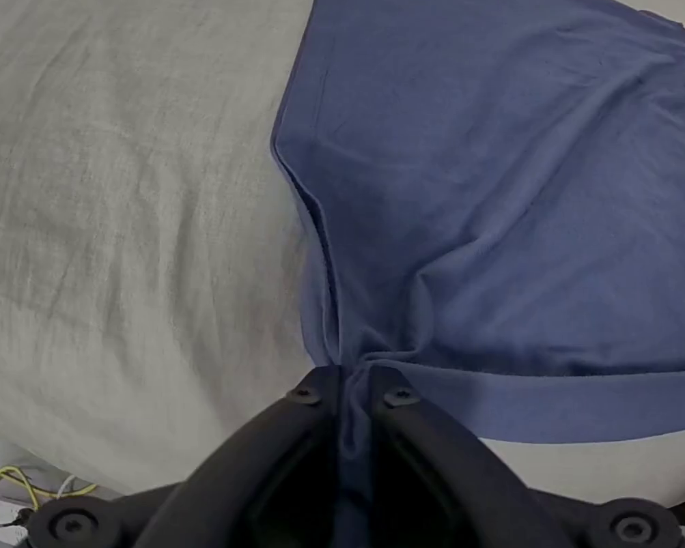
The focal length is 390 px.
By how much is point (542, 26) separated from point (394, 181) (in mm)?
246

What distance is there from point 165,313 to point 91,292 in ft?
0.138

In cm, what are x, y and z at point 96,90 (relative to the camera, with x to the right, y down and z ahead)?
(-16.7, -11.4, 20.4)

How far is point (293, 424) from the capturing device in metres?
0.084

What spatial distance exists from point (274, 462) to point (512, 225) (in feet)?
0.546

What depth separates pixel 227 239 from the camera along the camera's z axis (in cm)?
18.0

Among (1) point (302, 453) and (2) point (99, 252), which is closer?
(1) point (302, 453)

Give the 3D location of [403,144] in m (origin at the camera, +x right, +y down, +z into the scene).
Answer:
(0.035, -0.073, 0.208)

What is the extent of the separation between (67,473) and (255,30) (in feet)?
0.975

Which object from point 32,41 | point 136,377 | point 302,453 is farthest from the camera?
point 32,41

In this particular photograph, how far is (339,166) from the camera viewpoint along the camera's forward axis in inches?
7.81

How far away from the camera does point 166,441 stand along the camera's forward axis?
0.489 feet

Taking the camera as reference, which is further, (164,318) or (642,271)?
(642,271)

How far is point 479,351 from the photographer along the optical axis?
17.2 cm

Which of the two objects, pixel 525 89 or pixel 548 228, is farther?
pixel 525 89

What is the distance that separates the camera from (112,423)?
0.484ft

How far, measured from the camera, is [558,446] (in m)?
0.163

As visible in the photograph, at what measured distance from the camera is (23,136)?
0.617 ft

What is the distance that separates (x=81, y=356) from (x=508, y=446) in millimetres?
201

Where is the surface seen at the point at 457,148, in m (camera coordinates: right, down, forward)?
(0.067, -0.072, 0.210)

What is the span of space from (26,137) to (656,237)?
0.417 m

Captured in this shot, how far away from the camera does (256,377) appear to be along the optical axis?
6.35 inches

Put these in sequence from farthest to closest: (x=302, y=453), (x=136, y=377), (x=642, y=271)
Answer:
(x=642, y=271), (x=136, y=377), (x=302, y=453)
